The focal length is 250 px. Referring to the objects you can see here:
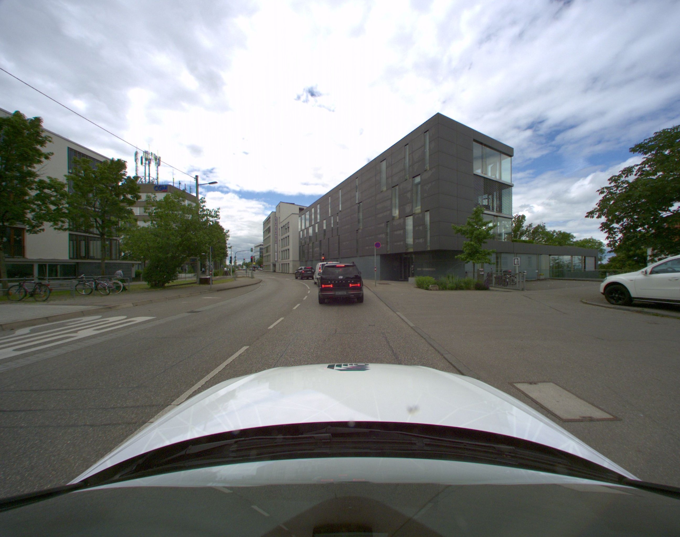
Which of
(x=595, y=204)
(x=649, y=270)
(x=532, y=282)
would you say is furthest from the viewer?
(x=532, y=282)

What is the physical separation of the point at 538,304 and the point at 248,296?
13.9 meters

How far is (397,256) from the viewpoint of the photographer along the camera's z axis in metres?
28.0

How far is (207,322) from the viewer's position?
7615 mm

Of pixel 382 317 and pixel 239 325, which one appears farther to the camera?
pixel 382 317

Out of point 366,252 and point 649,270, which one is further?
point 366,252

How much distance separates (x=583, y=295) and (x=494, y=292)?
12.4 ft

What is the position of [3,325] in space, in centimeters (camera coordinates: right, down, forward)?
(-879, 150, 656)

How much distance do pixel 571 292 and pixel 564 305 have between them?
6723 mm

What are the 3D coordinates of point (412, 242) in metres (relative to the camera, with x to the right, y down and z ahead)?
(5.99, -2.17, 22.64)

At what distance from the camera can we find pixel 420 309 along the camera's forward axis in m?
8.86

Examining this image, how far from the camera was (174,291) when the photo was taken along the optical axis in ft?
51.2

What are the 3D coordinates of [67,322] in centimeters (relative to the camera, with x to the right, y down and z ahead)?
(-833, 164, 764)

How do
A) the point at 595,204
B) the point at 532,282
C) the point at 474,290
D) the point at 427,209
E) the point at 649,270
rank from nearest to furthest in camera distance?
the point at 649,270, the point at 595,204, the point at 474,290, the point at 427,209, the point at 532,282

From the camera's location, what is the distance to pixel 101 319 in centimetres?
813

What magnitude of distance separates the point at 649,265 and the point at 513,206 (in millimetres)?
19309

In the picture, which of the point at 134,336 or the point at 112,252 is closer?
the point at 134,336

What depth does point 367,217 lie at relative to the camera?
95.8 ft

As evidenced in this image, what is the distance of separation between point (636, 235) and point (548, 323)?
9343 millimetres

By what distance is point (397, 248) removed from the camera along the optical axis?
24039 millimetres

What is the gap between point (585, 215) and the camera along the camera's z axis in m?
13.2

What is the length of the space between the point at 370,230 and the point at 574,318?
74.9 ft

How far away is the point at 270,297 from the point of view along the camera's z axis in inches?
544
